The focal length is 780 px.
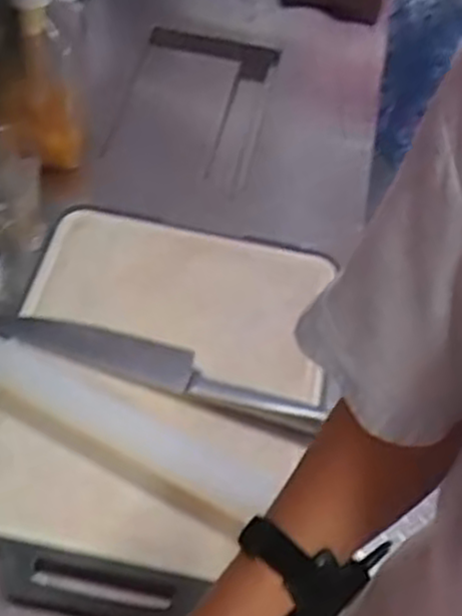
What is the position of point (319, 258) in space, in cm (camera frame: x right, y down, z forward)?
(9.2, -5.1, 82.6)

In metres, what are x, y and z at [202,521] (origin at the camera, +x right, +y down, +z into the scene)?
(-0.023, 0.172, 0.622)

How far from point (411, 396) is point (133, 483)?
31.8 centimetres

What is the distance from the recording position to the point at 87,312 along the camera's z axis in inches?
29.71

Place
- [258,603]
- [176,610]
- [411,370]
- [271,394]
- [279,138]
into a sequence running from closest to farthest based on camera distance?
[411,370] < [258,603] < [176,610] < [271,394] < [279,138]

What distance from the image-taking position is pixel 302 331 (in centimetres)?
43.4

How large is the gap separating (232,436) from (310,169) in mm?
393

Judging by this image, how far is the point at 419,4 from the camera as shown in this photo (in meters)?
1.874

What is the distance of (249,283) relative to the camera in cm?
80.2

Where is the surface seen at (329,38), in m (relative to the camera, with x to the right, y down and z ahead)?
(0.138, -0.378, 1.129)

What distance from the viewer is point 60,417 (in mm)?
668

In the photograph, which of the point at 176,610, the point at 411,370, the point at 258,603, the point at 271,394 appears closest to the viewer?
the point at 411,370

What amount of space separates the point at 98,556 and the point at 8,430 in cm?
13.8

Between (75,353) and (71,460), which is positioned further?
(75,353)

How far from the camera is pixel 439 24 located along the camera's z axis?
1.881 m

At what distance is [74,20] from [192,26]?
284 millimetres

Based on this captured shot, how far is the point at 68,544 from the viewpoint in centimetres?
61.3

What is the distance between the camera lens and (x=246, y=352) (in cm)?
74.0

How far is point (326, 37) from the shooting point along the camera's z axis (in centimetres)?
113.2

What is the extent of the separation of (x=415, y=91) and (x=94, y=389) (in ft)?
4.767

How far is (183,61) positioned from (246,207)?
28.9 centimetres

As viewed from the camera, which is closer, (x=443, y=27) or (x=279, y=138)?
(x=279, y=138)

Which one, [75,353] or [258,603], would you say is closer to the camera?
[258,603]
